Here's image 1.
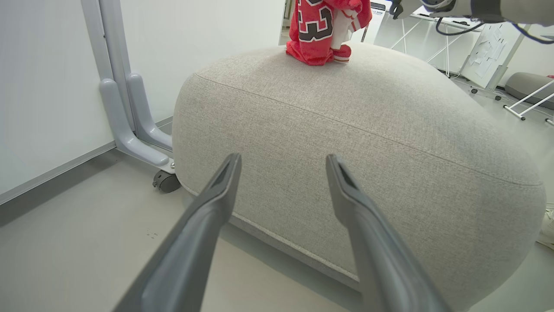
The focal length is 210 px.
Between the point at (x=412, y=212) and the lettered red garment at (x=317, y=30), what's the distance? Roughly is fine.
about 27 centimeters

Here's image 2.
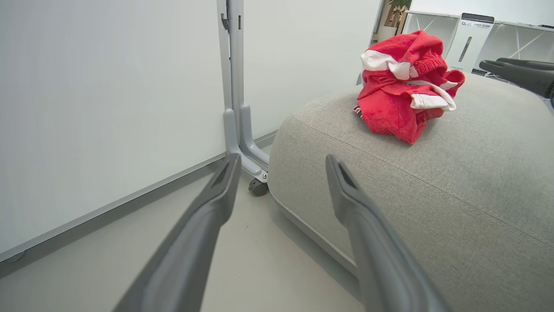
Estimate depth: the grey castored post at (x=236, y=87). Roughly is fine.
about 68 centimeters

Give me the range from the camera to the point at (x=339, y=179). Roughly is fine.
about 9 centimeters

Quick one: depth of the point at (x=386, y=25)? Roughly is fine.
about 423 centimeters

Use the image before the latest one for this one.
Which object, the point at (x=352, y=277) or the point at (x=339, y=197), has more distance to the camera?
the point at (x=352, y=277)

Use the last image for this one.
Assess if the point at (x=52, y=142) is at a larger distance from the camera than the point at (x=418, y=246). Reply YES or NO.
YES

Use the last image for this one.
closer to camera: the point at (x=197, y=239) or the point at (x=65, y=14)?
the point at (x=197, y=239)

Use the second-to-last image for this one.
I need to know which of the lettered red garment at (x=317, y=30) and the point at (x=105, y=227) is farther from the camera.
the point at (x=105, y=227)

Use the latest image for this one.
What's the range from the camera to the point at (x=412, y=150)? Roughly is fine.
about 34 centimeters

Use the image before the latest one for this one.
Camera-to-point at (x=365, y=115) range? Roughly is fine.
about 26 centimeters

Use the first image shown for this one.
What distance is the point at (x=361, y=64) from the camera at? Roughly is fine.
about 39 centimeters

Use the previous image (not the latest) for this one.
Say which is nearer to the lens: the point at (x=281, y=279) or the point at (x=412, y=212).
the point at (x=412, y=212)

